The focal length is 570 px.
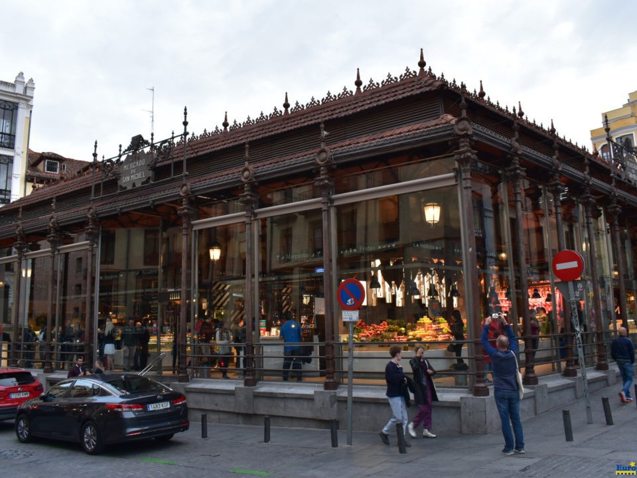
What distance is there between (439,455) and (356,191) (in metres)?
6.52

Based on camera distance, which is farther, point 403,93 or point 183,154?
point 183,154

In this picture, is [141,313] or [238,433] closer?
[238,433]

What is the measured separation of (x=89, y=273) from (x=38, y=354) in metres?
4.99

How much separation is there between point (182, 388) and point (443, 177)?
30.1 feet

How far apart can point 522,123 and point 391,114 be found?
3692 mm

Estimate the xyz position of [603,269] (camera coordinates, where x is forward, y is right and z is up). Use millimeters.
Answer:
(18878, 9396, -994)

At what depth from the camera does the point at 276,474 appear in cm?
925

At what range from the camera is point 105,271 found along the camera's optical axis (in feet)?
67.4

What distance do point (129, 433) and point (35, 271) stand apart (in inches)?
587

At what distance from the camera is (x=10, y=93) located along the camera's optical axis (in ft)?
159

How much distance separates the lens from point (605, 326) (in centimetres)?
1751

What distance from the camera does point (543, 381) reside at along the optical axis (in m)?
13.4

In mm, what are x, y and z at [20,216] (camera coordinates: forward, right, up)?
(23573, -12219, 939)

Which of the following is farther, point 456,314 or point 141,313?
point 141,313

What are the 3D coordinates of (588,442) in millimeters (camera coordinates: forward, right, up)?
(9472, 4472, -3363)

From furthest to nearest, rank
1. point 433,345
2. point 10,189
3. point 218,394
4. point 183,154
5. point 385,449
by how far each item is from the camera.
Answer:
point 10,189, point 183,154, point 218,394, point 433,345, point 385,449

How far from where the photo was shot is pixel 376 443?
1109cm

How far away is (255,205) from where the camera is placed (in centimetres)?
1570

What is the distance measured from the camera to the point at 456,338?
1214 centimetres

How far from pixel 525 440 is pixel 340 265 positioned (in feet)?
19.2

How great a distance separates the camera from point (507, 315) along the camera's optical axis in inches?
513

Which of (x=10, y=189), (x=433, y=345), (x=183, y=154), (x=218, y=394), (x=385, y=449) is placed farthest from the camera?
(x=10, y=189)
